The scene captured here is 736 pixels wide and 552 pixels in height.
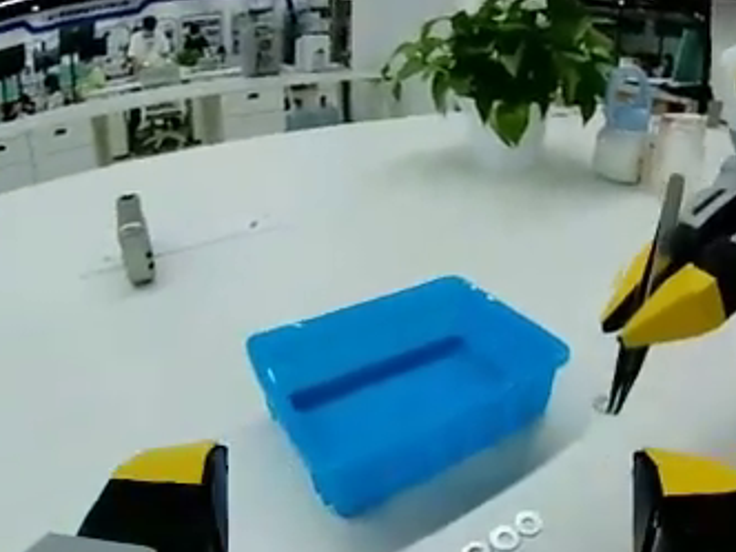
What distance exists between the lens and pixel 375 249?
0.52 m

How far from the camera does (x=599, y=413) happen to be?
27.7 cm

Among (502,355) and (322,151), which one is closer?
(502,355)

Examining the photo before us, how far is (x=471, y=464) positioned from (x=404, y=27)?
3.07 meters

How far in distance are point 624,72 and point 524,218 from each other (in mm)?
336

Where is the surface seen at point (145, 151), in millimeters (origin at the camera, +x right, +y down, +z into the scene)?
(-2255, -1153, 4167)

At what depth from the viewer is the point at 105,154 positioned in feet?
8.20

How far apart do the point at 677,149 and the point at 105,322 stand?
31.28 inches

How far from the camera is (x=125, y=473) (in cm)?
8.9

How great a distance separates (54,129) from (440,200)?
2277 mm

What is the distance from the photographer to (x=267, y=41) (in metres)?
2.90

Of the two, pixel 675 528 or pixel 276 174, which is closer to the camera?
pixel 675 528

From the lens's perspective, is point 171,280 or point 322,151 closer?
point 171,280

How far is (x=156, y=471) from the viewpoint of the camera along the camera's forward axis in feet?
0.30

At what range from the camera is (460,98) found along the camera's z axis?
742 millimetres

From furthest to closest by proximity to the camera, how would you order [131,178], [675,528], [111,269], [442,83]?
[131,178] → [442,83] → [111,269] → [675,528]

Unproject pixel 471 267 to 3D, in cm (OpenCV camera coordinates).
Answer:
(10.6, -0.8, 47.3)

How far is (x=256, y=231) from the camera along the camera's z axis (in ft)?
1.88

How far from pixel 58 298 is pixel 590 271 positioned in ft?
1.89

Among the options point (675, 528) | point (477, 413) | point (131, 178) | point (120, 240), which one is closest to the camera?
point (675, 528)

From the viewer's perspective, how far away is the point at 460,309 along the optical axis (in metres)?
0.34

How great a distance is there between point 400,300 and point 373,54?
3.27 meters

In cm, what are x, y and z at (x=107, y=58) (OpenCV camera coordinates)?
(-310.6, -234.1, 435.8)
